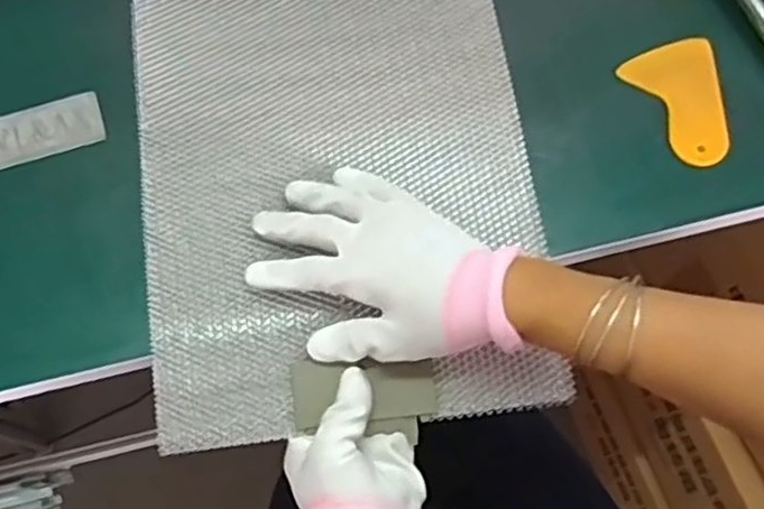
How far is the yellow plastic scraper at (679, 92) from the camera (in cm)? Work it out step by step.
Edges: (661, 45), (709, 168)
True span ~ 8.9 cm
Apparent span = sqrt((709 - 661)**2 + (168 - 45)**2) = 132 px
Focal length ~ 730 px
Distance from the camera = focal length * true span / apparent span = 730 * 8.9 / 132 = 49.2 cm
